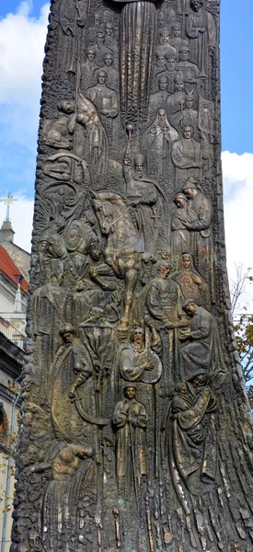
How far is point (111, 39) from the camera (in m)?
9.375
